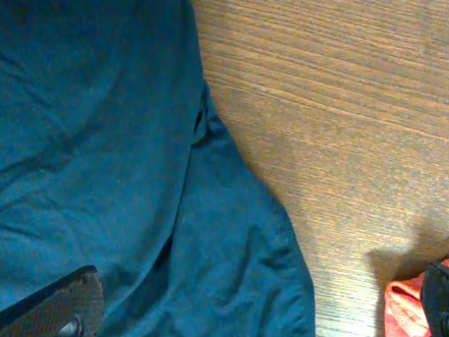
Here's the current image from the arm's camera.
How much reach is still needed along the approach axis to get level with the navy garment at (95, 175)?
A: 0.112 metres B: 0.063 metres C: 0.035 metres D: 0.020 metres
A
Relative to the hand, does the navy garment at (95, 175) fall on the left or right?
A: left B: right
A
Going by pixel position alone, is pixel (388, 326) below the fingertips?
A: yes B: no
A
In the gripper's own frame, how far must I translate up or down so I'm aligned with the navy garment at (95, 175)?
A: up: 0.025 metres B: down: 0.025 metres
B
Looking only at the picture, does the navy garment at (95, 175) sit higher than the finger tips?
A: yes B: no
A
